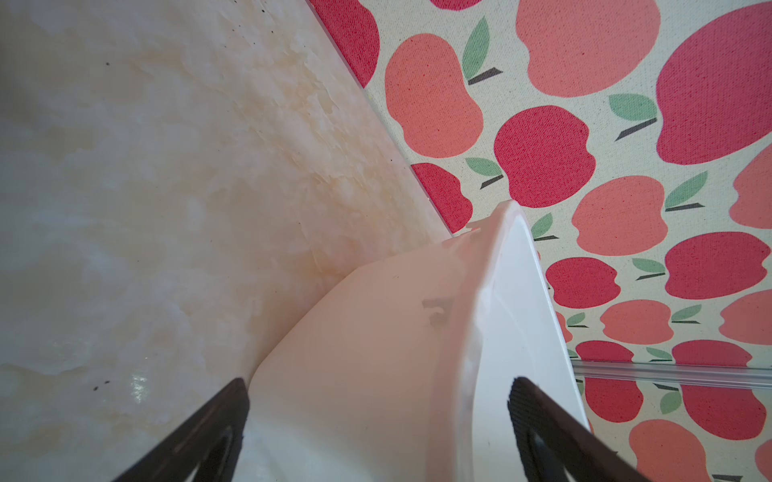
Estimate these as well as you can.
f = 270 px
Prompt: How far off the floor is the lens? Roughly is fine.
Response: Approximately 0.22 meters

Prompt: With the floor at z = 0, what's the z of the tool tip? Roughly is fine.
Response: Approximately 0.15 meters

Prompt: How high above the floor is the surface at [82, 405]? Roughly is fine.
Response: Approximately 0.00 meters

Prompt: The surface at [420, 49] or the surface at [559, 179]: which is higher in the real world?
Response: The surface at [559, 179]

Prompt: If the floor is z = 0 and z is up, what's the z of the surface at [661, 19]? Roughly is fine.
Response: Approximately 0.33 meters

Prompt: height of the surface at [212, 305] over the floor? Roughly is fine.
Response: Approximately 0.00 meters

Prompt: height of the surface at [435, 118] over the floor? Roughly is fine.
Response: Approximately 0.06 meters

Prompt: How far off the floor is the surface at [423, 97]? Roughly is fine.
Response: Approximately 0.06 meters

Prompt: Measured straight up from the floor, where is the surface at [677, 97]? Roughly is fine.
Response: Approximately 0.34 meters

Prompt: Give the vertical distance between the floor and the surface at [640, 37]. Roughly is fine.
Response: Approximately 0.31 meters

